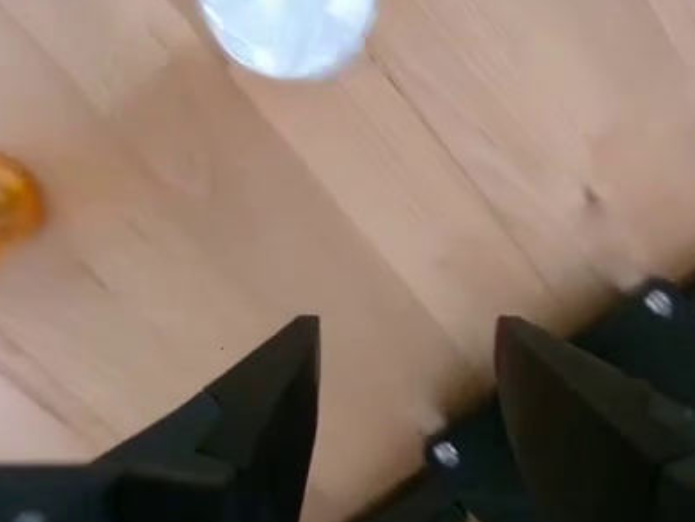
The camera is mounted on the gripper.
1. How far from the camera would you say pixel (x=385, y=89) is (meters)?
It's roughly 0.213 meters from the lens.
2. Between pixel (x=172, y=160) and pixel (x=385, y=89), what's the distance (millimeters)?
Estimated: 85 millimeters.
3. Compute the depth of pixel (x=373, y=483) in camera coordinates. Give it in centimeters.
Looks like 26.8 centimeters.
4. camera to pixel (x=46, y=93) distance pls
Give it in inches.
It's about 8.2 inches away.
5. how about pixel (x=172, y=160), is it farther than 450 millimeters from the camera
no
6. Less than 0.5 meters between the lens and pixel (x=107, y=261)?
yes
